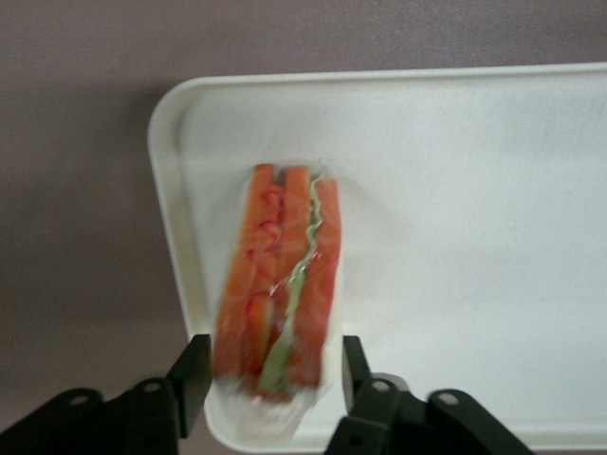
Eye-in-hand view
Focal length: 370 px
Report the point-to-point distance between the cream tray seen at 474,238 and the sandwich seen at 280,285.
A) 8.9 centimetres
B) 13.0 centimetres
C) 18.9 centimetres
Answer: B
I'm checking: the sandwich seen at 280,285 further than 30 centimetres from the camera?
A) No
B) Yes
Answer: A
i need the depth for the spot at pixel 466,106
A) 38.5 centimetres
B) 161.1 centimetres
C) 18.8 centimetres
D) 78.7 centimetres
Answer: C
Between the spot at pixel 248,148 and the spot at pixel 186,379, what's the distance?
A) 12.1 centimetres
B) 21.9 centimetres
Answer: A
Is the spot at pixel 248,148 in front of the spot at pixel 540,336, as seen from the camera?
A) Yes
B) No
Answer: A
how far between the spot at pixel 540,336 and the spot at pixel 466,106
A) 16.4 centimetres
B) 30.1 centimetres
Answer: A
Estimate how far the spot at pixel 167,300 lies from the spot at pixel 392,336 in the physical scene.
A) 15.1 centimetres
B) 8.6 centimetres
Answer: A
